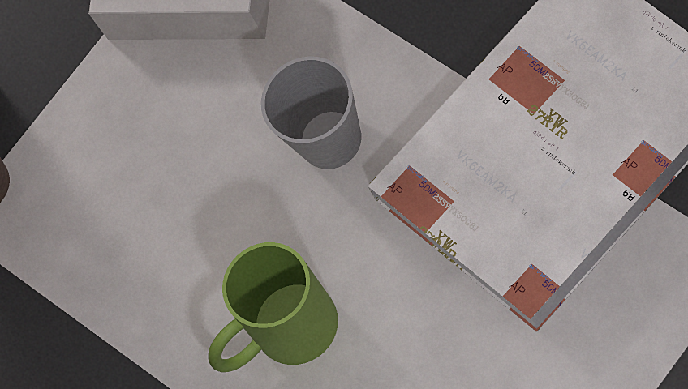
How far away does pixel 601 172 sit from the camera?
1815 millimetres

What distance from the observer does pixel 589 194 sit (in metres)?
1.811

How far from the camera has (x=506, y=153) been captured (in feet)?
6.027

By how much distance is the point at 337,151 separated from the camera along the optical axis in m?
1.863

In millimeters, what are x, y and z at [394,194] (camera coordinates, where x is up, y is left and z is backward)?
(0, -39, -1845)

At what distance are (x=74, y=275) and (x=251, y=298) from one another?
0.162 m

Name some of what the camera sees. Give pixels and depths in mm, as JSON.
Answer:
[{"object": "mug", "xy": [270, 298], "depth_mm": 1868}]

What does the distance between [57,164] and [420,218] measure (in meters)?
0.316

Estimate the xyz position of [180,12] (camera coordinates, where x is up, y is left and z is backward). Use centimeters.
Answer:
(14.4, 12.9, -192.0)

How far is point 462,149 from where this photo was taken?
6.058 ft

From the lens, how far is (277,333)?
177.7 centimetres

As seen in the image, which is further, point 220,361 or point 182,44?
point 182,44

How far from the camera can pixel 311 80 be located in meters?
1.873

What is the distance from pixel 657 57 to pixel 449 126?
0.167 m

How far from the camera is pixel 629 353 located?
1793 mm

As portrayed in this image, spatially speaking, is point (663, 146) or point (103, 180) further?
point (103, 180)

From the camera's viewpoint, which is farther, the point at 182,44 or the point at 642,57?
the point at 182,44

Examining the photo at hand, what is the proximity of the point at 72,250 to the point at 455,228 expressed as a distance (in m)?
0.316
